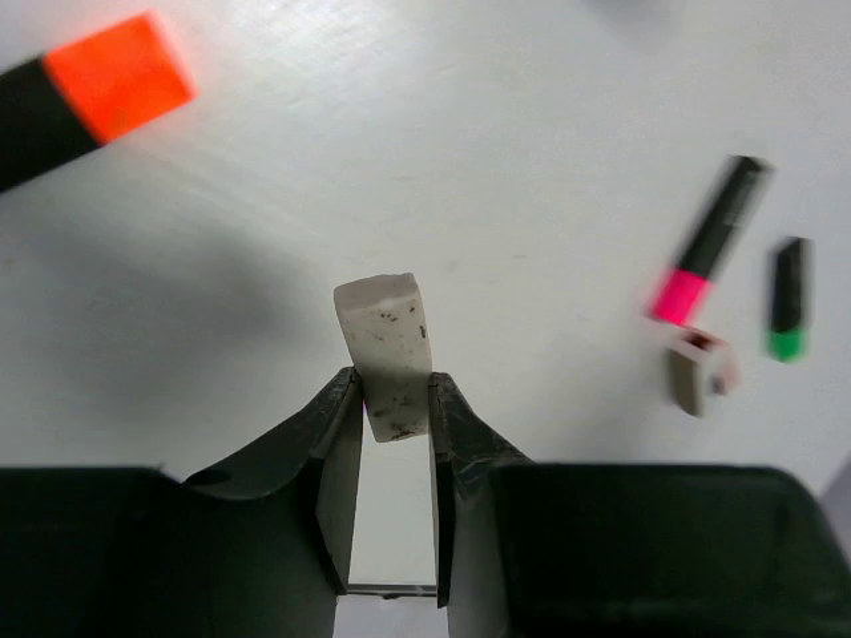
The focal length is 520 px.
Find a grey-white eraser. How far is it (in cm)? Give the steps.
Location: (379, 309)
Edges: (354, 366), (429, 347)
Span in the image = √((429 − 354)² + (366 − 347)²) = 77 px
Physical span ≈ 2.0 cm
Distance from the camera = focal length × physical span ÷ span in the image = 520 × 2.0 ÷ 77 = 13.5 cm
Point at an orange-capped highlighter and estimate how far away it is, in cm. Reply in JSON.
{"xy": [75, 99], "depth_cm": 14.9}
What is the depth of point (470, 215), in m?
0.243
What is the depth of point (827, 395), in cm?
50.8
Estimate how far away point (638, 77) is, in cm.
25.0
